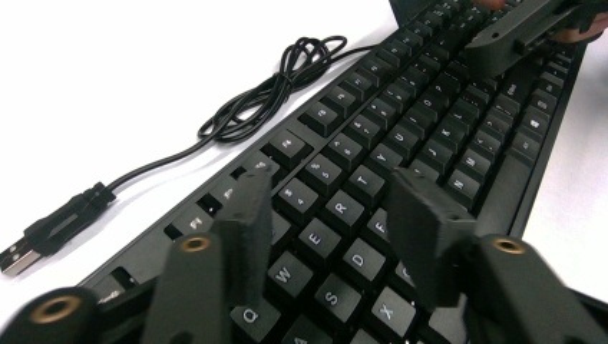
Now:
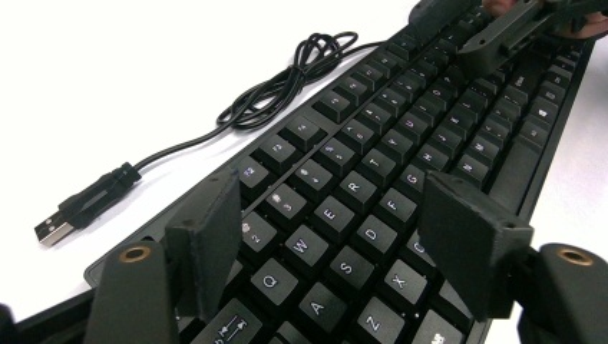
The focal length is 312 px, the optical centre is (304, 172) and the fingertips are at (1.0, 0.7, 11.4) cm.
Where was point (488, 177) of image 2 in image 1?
[479, 193]
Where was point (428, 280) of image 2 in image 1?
[416, 308]
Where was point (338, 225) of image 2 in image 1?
[324, 251]
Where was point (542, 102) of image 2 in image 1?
[534, 112]
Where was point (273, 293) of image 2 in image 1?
[254, 328]
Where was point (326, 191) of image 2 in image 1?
[311, 213]
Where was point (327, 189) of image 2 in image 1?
[313, 211]
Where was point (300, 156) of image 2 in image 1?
[284, 175]
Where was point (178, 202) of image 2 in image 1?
[161, 222]
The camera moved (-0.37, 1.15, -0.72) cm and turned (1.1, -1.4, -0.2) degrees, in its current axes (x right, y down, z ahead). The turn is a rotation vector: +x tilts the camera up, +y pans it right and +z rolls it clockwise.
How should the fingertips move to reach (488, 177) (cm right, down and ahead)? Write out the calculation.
Same point in image 1: (479, 193)
Lens distortion: small
Corrected for the turn = (479, 193) rotated by (-1.1, 1.4, 0.2) degrees = (489, 200)
Shift in y = 200 - 177 = 23 px
Pixels from centre = 200 - 172 = 28 px
Depth = (focal length × move down - pixels from centre × move ahead) / shift = (312 × 1.15 - 28 × (-0.72)) / 23 = (358.8 - (-20.16)) / 23 = 378.96 / 23 = 16.5 cm
Right of the camera = (x - centre x) × depth / focal length = (488 - 304) × 16.5 / 312 = 9.7 cm
Down from the camera = (y - centre y) × depth / focal length = (177 - 172) × 16.5 / 312 = 0.3 cm
From the fingertips = (right, down, depth) - fingertips = (9.7, 0.3, 16.5) - (1.0, 0.7, 11.4) = (8.7, -0.4, 5.1) cm
Between the fingers? no
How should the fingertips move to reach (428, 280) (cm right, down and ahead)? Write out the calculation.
Same point in image 1: (416, 308)
Lens distortion: small
Corrected for the turn = (416, 308) rotated by (-1.1, 1.4, 0.2) degrees = (425, 317)
Shift in y = 317 - 280 = 37 px
Pixels from centre = 317 - 172 = 145 px
Depth = (focal length × move down - pixels from centre × move ahead) / shift = (312 × 1.15 - 145 × (-0.72)) / 37 = (358.8 - (-104.4)) / 37 = 463.2 / 37 = 12.5 cm
Right of the camera = (x - centre x) × depth / focal length = (428 - 304) × 12.5 / 312 = 5.0 cm
Down from the camera = (y - centre y) × depth / focal length = (280 - 172) × 12.5 / 312 = 4.3 cm
From the fingertips = (right, down, depth) - fingertips = (5.0, 4.3, 12.5) - (1.0, 0.7, 11.4) = (4.0, 3.6, 1.1) cm
Between the fingers? no
